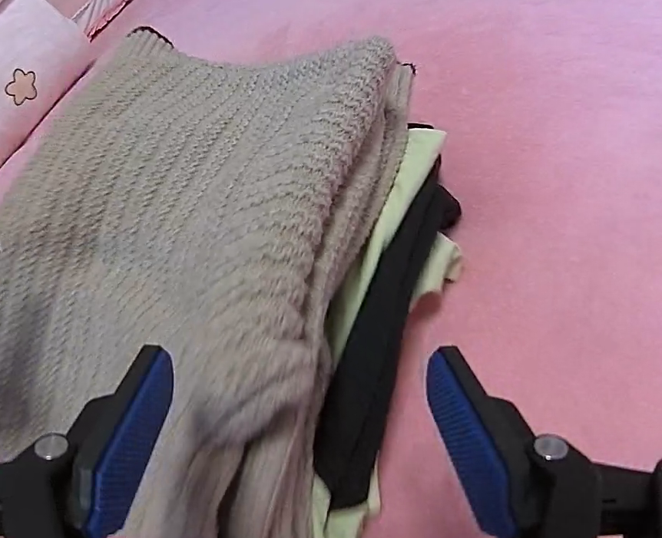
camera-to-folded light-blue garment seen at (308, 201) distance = Not in frame.
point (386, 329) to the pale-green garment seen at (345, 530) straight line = 9 cm.
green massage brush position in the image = Not visible.
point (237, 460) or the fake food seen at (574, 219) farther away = No fake food in this image.
